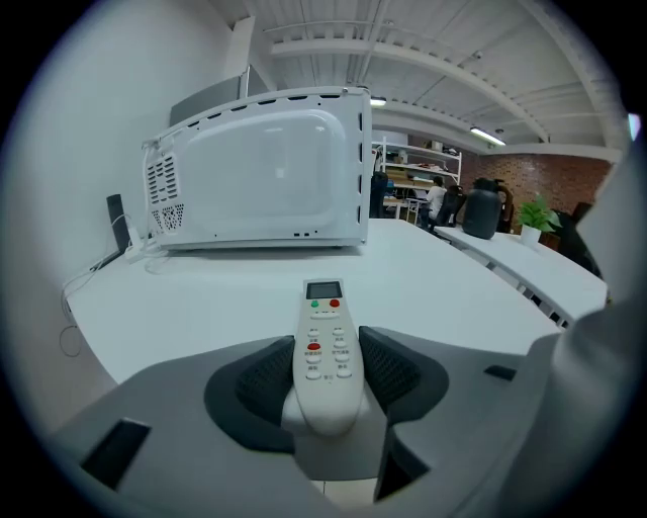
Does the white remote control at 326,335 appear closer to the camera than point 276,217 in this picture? yes
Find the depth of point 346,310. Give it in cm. 10.9 cm
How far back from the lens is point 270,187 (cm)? 19.5 cm
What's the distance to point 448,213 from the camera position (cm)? 215.3 cm
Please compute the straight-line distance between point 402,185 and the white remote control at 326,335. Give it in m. 3.582 m
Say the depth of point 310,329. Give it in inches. 3.9 in
